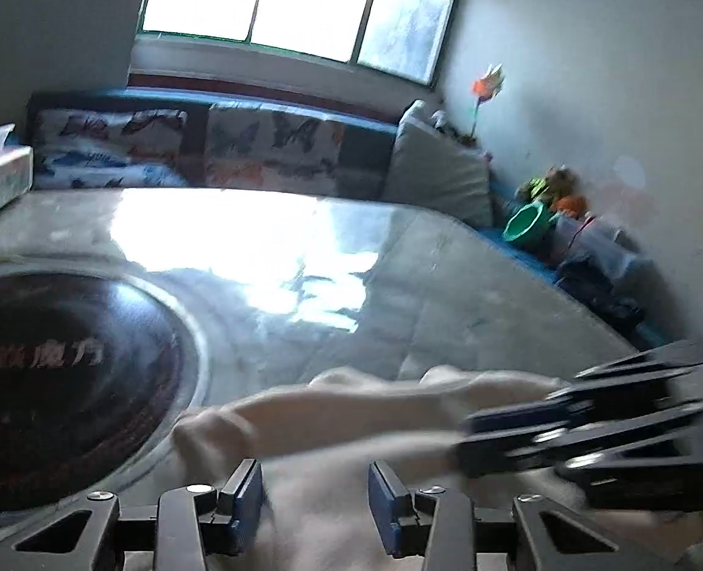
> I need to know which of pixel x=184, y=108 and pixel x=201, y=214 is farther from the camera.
Pixel x=184, y=108
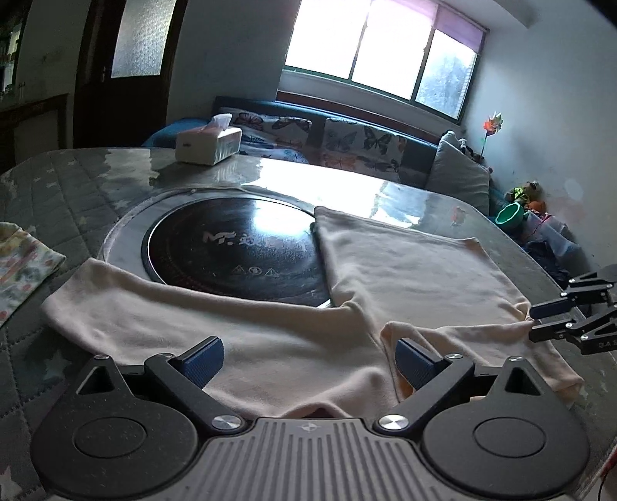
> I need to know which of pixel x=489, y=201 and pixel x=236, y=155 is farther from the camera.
Pixel x=489, y=201
